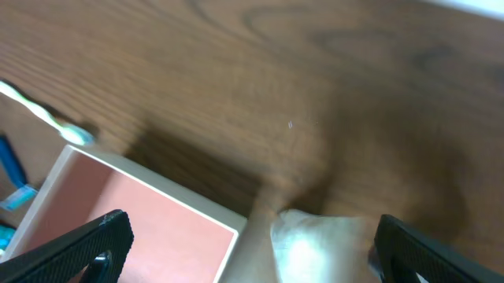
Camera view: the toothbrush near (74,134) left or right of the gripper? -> left
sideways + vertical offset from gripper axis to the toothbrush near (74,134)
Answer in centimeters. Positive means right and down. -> [-23.2, 6.0]
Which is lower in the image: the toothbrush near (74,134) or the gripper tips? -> the gripper tips
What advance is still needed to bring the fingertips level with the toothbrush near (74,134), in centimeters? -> 23.4
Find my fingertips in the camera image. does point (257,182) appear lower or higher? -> higher
